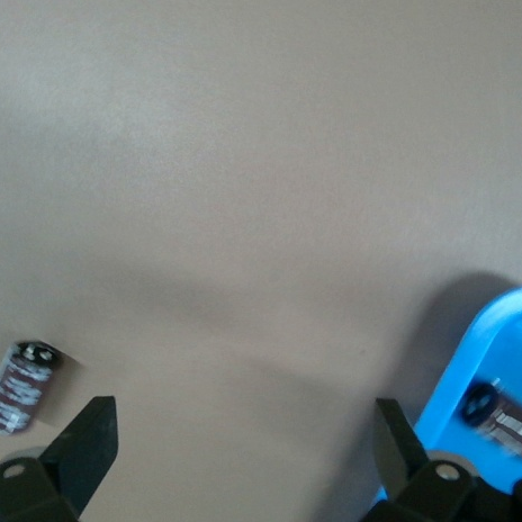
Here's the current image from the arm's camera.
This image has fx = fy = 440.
The arm's lateral step to align the jaws with the dark brown cylindrical capacitor at pixel <29, 363> is 5.0 inches to the left.
In this image, the depth of the dark brown cylindrical capacitor at pixel <29, 363> is roughly 9.6 inches.
